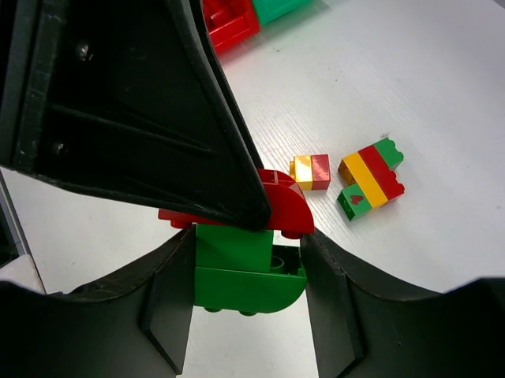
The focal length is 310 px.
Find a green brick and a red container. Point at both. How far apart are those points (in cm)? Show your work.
Green brick: at (353, 210), depth ~ 32.1 cm
Red container: at (232, 23), depth ~ 40.2 cm
Offset in the image plane ~ 27.1 cm
Depth offset = 40.2 - 32.1 = 8.1 cm
Total distance = sqrt(offset in the image plane**2 + depth offset**2) = sqrt(27.1**2 + 8.1**2) = 28.3 cm
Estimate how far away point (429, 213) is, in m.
0.341
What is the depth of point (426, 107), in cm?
38.2
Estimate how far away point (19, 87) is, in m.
0.076
